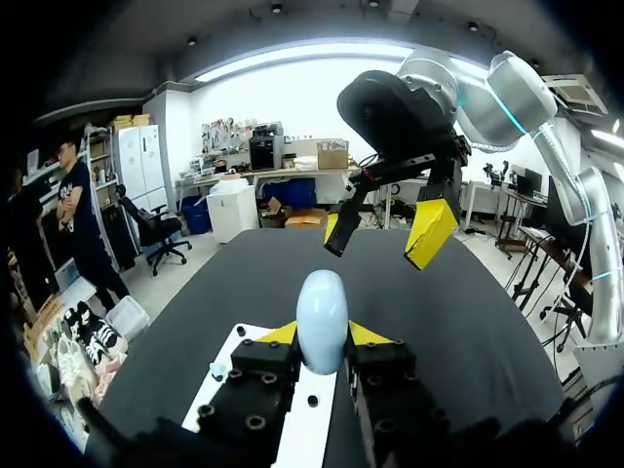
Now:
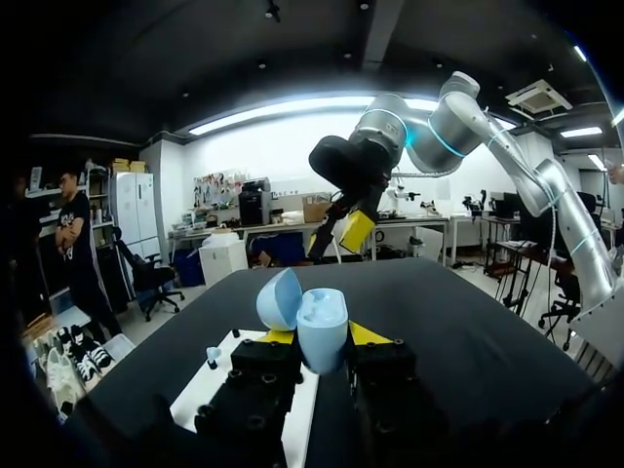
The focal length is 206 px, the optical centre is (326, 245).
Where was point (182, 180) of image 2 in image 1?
[190, 127]
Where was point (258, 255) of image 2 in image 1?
[268, 201]
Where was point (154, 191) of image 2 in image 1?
[160, 141]
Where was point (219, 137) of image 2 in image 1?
[229, 82]
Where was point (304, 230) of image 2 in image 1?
[317, 176]
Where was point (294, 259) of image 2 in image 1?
[306, 205]
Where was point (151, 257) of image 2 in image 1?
[157, 210]
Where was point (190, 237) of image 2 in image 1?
[198, 184]
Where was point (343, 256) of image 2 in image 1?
hidden
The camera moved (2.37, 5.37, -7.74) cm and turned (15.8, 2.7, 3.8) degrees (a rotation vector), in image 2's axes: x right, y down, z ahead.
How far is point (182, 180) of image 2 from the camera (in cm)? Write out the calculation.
Match in image 1: (190, 127)
Lens distortion: too large to triangulate
Depth ≈ 313.3 cm
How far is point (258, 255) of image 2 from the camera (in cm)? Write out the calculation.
Match in image 1: (268, 201)
Lens distortion: small
With the camera's turn undone = (268, 201) rotated by (-15.8, -2.7, -3.8) degrees = (258, 262)
Shift in y = 262 - 255 = 7 px, too small to triangulate
Depth ≈ 264.4 cm
